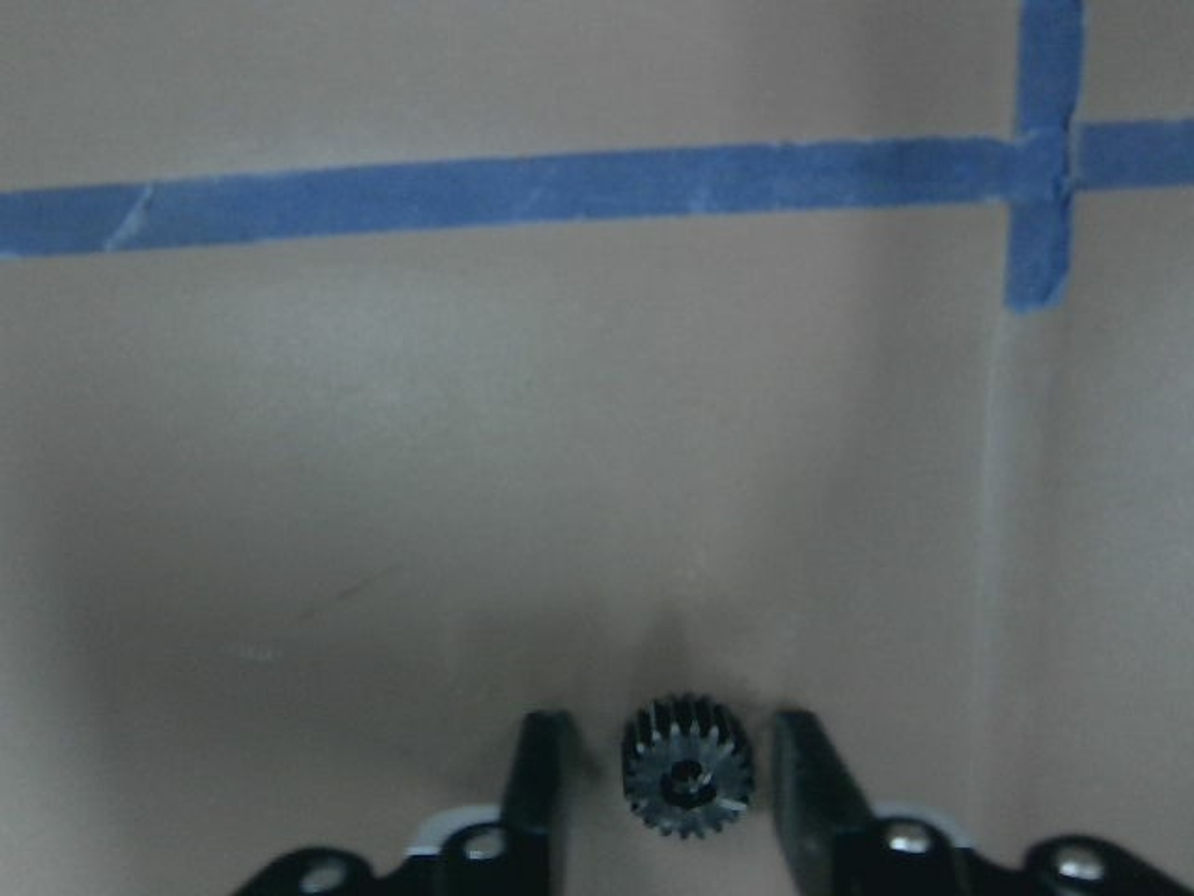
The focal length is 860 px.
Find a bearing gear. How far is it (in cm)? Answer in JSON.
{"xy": [685, 766], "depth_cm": 13.7}
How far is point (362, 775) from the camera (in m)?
0.154
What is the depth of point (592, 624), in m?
0.148
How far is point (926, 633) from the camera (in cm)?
14.8
